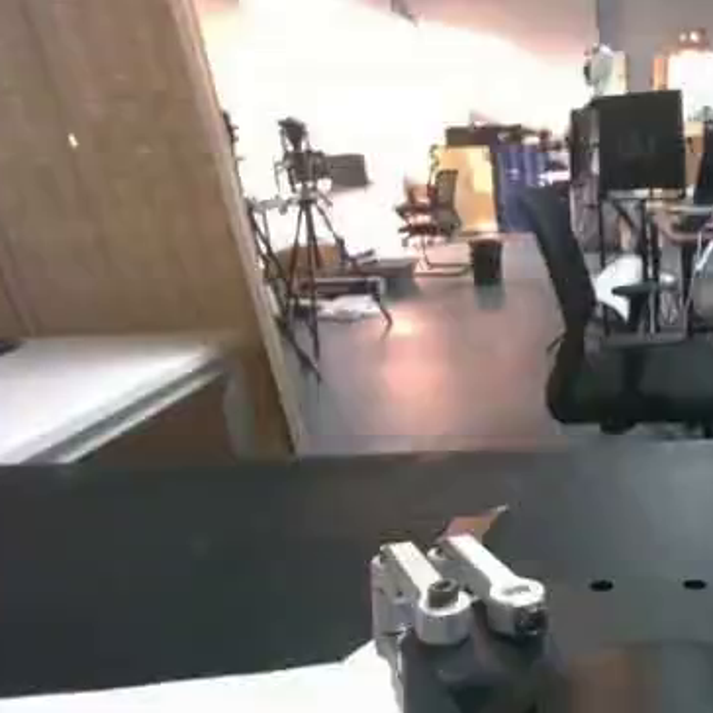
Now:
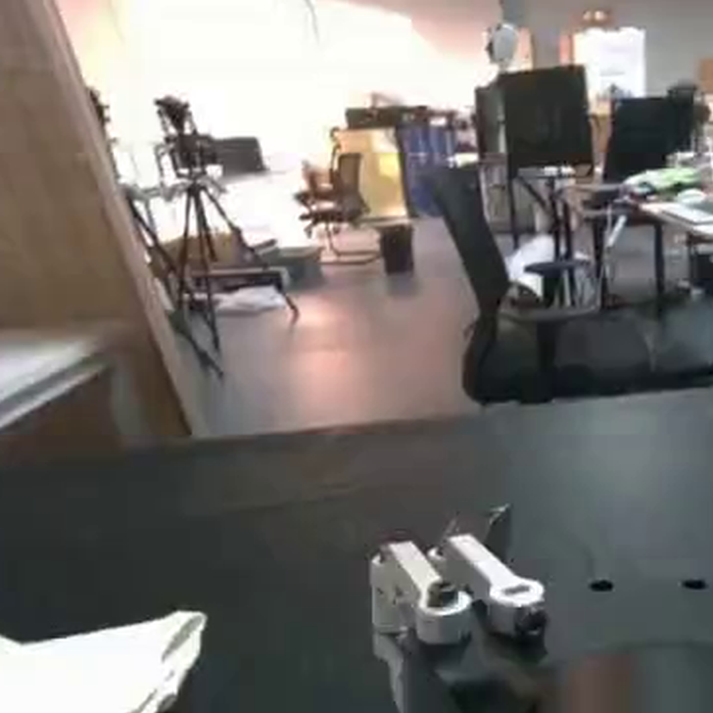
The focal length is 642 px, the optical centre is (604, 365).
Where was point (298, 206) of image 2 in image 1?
[397, 219]
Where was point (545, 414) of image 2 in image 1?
[638, 454]
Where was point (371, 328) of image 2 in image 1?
[458, 339]
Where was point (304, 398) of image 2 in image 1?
[395, 407]
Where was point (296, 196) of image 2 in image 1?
[396, 210]
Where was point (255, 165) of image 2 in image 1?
[360, 180]
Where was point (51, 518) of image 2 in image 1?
[166, 524]
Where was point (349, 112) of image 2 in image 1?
[449, 130]
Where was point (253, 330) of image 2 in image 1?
[350, 336]
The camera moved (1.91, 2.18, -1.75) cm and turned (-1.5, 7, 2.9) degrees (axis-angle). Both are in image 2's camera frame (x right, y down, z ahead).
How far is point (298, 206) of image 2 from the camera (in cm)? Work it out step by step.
Same point in image 1: (397, 219)
Lens distortion: small
With the camera's turn undone = (397, 219) rotated by (1.5, -7, -2.9) degrees = (297, 207)
Disparity in x = 297 − 298 = -1 px, too small to triangulate
Estimated depth ≈ 578.0 cm
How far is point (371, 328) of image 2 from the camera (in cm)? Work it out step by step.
Same point in image 1: (458, 339)
Lens distortion: small
With the camera's turn undone = (458, 339) rotated by (1.5, -7, -2.9) degrees = (371, 331)
Disparity in y = 331 − 328 = 3 px, too small to triangulate
Estimated depth ≈ 394.2 cm
